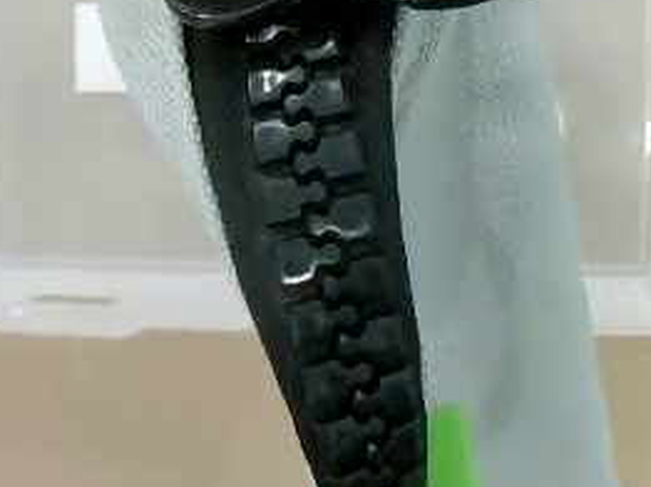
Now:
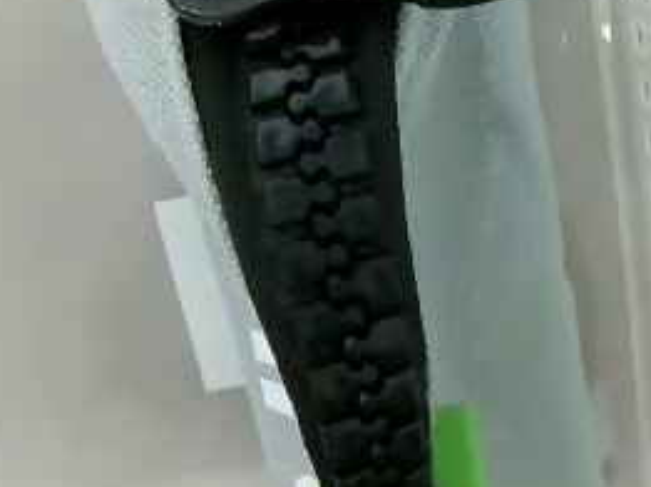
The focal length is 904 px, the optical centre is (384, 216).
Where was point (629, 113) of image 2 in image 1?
out of view
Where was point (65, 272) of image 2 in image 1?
hidden
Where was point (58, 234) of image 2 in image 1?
out of view
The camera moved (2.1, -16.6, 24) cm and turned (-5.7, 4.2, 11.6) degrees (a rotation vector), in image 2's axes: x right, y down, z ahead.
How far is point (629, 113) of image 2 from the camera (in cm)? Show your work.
Same point in image 1: out of view, so can't triangulate
Depth by eye ≈ 20.3 cm
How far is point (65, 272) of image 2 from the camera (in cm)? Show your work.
Same point in image 1: hidden, so can't triangulate
Depth by eye ≈ 21.2 cm
